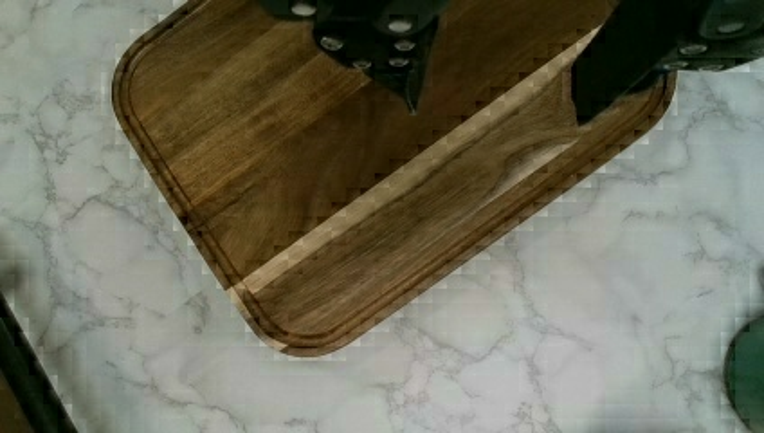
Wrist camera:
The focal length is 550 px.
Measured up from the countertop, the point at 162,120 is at 0.6 inches.
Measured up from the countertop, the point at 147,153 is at 0.6 inches.
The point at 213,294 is 0.0 inches above the countertop.
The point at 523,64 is 0.6 inches above the countertop.
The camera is 17.4 inches above the countertop.
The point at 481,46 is 0.6 inches above the countertop.
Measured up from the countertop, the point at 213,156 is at 0.6 inches.
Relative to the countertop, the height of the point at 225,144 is 0.6 inches.
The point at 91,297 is 0.0 inches above the countertop.
